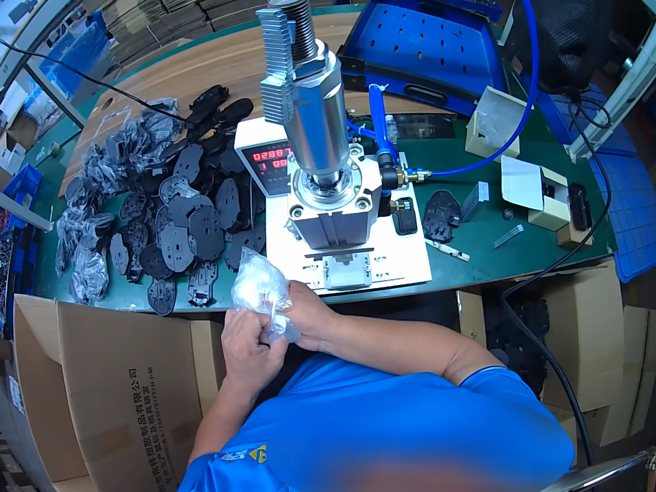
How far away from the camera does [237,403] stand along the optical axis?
34.0cm

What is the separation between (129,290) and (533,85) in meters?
0.904

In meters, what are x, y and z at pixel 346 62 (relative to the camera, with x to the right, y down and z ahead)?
(0.037, -0.422, 0.529)

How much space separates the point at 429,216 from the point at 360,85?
1.190ft

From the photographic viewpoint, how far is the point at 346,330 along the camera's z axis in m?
0.363

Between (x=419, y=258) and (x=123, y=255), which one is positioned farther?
(x=123, y=255)

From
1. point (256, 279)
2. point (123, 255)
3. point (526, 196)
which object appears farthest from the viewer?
point (123, 255)

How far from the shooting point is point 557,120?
2.036 ft

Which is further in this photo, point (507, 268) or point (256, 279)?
point (507, 268)

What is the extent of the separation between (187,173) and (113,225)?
31.7 centimetres

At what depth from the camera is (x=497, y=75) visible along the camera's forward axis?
1.947 feet

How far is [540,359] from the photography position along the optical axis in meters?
0.675

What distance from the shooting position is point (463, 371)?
323 millimetres

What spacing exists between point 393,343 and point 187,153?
0.601 meters

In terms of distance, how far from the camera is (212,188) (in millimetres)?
571

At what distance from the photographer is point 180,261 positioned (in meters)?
0.529

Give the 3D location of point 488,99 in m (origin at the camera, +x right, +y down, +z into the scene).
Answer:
(0.346, -0.325, 0.465)

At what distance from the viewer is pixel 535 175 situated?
1.555 ft

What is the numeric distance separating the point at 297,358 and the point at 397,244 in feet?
1.153

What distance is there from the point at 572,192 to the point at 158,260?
0.980 metres

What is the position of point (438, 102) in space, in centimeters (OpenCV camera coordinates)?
(26.5, -35.3, 56.9)

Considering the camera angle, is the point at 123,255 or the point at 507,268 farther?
the point at 123,255

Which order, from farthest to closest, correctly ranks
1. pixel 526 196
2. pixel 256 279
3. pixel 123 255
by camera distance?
pixel 123 255 → pixel 526 196 → pixel 256 279
